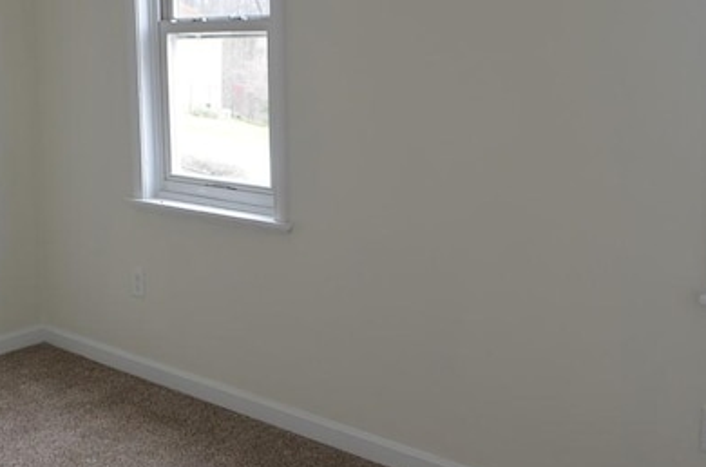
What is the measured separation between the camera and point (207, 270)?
3364 millimetres

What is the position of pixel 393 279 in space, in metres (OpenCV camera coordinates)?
(0.13, 0.15, 2.82)

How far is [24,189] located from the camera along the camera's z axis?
395cm

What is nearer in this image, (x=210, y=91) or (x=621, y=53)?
(x=621, y=53)

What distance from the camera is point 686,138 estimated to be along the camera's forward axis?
2.22 m

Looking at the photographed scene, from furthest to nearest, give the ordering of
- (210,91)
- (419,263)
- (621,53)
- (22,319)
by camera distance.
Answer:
(22,319) > (210,91) > (419,263) > (621,53)

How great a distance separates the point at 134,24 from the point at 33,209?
1151 mm

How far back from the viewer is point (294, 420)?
10.4 ft

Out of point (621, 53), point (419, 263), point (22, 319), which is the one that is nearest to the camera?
point (621, 53)

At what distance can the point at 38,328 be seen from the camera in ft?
13.4

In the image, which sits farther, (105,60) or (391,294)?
(105,60)

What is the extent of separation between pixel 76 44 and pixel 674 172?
2542 millimetres

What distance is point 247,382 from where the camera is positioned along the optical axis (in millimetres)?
3319

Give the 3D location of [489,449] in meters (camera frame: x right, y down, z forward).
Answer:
(0.41, 0.66, 2.72)

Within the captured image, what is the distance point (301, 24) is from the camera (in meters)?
2.88

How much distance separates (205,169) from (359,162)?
2.92ft

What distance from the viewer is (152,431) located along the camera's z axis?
3179 mm

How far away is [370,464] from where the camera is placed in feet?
9.72

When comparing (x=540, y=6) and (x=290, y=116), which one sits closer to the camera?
(x=540, y=6)

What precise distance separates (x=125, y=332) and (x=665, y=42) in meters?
2.52

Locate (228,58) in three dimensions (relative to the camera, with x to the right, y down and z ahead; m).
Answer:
(-0.47, -0.67, 3.24)

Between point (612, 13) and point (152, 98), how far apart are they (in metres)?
1.92

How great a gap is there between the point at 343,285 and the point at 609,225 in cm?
94
